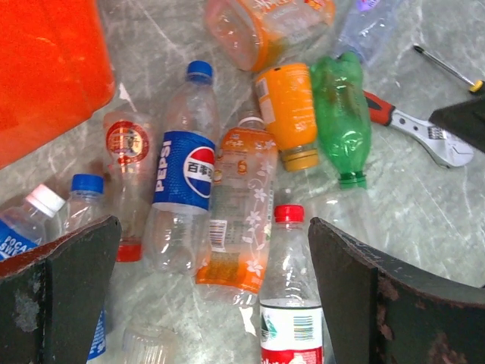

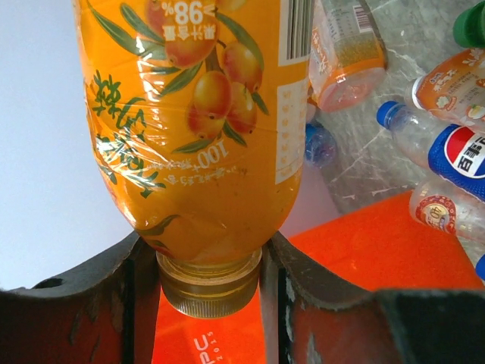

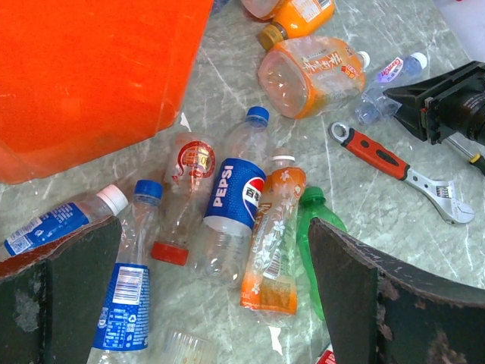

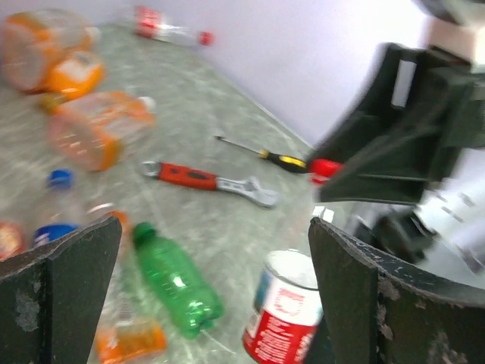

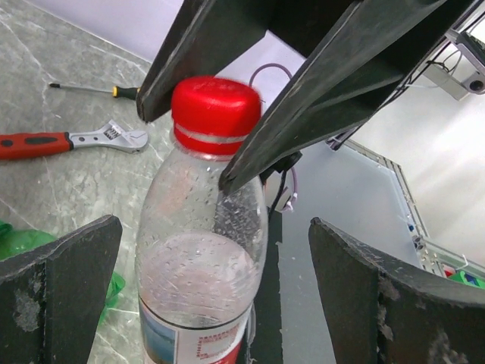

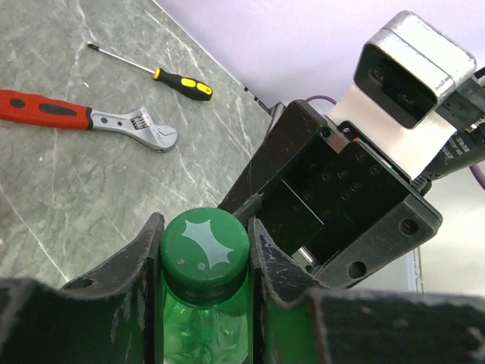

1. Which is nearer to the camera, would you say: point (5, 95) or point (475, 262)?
point (5, 95)
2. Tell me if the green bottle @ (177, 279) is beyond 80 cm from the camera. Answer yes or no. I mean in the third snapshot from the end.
No.
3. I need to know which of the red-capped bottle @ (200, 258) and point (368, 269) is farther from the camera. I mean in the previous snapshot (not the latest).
red-capped bottle @ (200, 258)
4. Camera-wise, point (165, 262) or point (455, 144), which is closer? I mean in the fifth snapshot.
point (165, 262)
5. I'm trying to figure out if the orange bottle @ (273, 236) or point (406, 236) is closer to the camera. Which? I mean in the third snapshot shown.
orange bottle @ (273, 236)
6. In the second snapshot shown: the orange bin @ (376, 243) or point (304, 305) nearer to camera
point (304, 305)
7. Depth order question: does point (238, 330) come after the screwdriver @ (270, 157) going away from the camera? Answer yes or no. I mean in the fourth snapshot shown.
No.
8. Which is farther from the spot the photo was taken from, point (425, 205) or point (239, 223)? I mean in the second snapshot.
point (425, 205)
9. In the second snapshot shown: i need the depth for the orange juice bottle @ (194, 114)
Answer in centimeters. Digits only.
7.5
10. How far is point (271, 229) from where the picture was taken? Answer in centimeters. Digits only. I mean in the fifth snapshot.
57.0
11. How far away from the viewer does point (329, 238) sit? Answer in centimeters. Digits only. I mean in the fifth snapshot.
12.1
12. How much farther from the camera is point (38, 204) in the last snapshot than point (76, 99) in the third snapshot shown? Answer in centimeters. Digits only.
5.4
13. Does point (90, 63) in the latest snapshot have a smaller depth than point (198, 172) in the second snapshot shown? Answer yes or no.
No.
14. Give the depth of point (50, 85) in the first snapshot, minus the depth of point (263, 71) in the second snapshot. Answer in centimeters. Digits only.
19.8
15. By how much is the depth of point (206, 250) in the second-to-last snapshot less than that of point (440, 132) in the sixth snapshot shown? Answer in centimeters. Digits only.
4.6
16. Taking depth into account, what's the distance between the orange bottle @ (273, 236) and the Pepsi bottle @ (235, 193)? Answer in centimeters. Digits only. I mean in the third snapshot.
6.2
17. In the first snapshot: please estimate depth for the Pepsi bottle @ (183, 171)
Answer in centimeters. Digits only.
32.0
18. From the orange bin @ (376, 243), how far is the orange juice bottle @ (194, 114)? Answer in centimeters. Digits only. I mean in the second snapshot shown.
35.9
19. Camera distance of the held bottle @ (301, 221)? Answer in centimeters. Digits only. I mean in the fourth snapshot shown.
61.7
